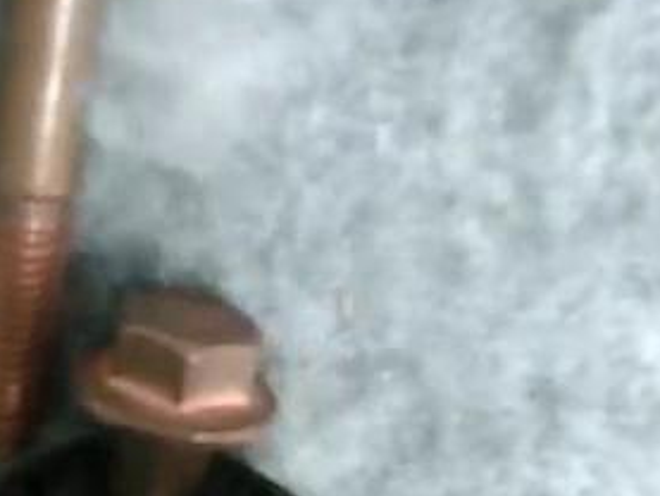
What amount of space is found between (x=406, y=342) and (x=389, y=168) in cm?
1.8

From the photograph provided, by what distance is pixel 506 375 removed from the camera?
11.0 centimetres

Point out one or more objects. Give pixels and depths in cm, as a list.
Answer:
- copper bolt (172, 370): 9.6 cm

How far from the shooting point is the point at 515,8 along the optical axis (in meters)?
0.100

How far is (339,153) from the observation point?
104 mm

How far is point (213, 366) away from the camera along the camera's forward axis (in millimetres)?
97

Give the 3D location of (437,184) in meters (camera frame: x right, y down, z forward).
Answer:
(0.010, -0.006, 0.105)

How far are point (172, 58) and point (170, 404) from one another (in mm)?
32

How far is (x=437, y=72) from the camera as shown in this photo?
0.334 feet

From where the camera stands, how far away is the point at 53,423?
0.112 metres

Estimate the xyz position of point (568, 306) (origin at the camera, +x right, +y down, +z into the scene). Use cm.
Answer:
(2.3, 0.6, 10.8)

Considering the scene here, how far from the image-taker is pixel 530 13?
101mm

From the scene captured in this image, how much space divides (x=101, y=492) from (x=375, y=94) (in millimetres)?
48

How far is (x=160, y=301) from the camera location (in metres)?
0.104
